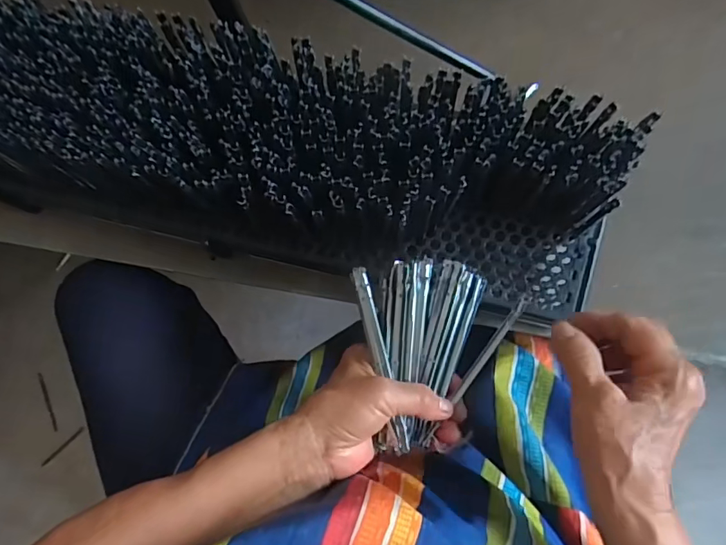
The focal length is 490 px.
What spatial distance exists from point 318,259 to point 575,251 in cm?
20.0

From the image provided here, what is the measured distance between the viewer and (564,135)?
32.1cm

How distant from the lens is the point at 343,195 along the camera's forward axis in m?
0.33

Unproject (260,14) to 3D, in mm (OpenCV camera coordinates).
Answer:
(-103, -250, 500)

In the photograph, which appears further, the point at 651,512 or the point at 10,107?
the point at 10,107

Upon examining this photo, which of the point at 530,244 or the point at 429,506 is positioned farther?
the point at 530,244

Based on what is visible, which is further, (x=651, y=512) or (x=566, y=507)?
(x=566, y=507)

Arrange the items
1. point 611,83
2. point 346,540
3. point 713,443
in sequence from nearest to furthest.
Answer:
point 346,540, point 611,83, point 713,443

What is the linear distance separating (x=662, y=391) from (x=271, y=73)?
12.23 inches

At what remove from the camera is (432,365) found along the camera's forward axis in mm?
348

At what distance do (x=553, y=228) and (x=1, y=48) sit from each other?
1.407ft

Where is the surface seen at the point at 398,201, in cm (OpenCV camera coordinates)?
(2.1, -4.4, 32.3)

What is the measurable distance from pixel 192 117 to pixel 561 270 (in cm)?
29.4

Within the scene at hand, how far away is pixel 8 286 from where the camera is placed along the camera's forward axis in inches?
41.32

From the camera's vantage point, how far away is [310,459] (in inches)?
12.47

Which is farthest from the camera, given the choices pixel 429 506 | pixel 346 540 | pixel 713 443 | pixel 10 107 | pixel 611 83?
pixel 713 443

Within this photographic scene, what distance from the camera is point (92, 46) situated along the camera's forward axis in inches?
13.67

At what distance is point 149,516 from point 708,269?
1.580 ft

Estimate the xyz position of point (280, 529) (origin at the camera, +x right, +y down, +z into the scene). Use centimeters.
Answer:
(-4.8, 14.8, 26.6)

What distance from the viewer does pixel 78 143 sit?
1.121 ft

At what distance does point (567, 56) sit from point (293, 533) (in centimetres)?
46.4

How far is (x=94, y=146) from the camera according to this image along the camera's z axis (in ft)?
1.12

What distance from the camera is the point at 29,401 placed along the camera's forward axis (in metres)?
1.05
